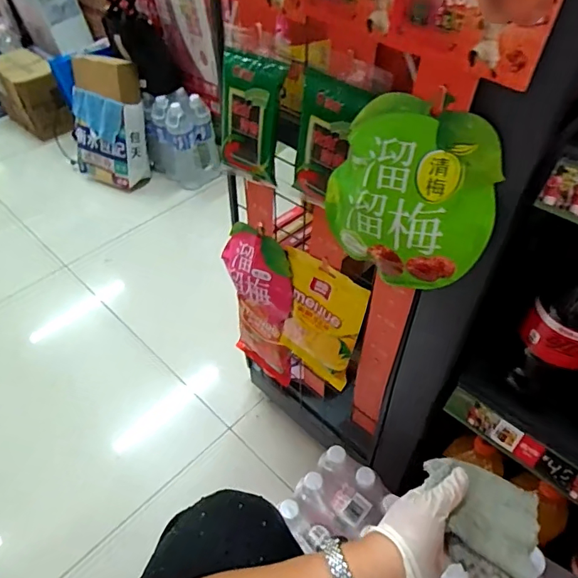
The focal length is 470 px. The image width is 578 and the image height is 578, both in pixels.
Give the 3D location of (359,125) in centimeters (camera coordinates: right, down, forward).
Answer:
(6.5, -15.2, 43.1)

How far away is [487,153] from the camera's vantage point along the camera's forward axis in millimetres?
369

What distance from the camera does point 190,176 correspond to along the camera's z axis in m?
1.719

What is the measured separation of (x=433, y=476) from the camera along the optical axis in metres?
0.429

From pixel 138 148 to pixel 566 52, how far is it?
5.092 ft

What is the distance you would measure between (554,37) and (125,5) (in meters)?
1.576

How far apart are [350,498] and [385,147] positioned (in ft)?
1.876

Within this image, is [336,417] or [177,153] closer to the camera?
[336,417]

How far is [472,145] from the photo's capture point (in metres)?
0.370

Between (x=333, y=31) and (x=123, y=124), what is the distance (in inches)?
51.90

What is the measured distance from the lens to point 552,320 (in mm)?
470

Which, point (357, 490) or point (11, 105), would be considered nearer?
point (357, 490)

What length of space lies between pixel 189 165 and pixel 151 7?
0.527 meters

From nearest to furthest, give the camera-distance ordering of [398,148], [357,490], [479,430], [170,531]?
[398,148] < [170,531] < [479,430] < [357,490]

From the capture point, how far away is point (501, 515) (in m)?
0.428

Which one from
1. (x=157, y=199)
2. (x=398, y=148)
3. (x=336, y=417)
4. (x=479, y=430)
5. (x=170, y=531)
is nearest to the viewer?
(x=398, y=148)

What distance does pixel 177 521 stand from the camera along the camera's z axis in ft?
1.590

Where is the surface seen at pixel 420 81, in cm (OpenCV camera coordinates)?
(10.7, -16.9, 37.9)

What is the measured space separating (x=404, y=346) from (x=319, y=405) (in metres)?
0.388

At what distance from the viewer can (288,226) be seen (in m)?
0.729

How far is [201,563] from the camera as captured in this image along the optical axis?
0.432 meters

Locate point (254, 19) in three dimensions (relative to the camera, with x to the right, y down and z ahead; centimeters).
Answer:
(-3.7, -28.3, 48.9)

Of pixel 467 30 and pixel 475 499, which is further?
pixel 475 499
